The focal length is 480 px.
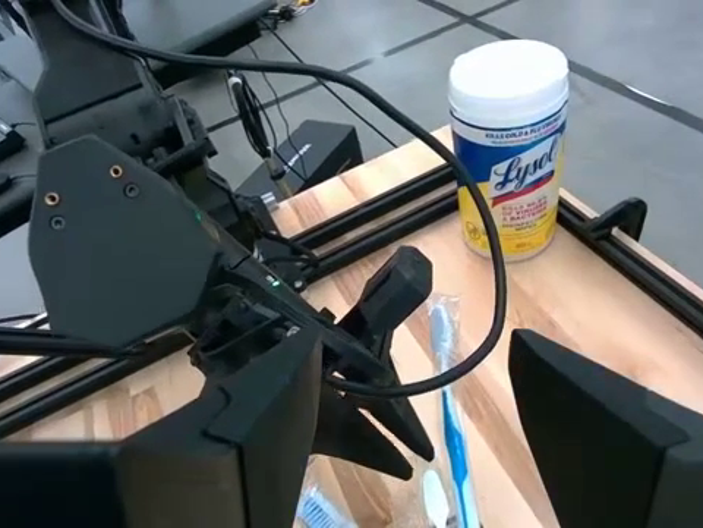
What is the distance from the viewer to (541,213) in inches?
19.56

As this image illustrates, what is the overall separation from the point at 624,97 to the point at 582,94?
0.194 metres

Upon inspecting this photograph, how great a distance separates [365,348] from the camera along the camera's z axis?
0.249 meters

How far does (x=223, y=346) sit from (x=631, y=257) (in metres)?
0.448

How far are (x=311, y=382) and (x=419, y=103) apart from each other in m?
2.656

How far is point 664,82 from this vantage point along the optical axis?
221.2 centimetres

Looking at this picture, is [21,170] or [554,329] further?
[21,170]

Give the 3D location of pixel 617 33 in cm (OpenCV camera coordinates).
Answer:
(151.6, -131.5, 262.8)

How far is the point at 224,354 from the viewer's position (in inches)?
9.16

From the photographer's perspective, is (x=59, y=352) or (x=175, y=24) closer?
(x=59, y=352)

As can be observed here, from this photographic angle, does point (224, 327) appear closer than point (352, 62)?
Yes

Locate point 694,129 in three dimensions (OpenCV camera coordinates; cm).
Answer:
(145.8, -56.9, 194.2)

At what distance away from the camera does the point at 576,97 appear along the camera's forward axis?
2302 millimetres

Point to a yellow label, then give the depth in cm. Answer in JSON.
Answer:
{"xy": [529, 225], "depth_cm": 50.2}

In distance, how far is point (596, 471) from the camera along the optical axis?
69 millimetres

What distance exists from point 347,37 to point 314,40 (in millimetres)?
278

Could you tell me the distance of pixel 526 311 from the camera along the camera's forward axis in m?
0.497

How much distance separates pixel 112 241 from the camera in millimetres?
177
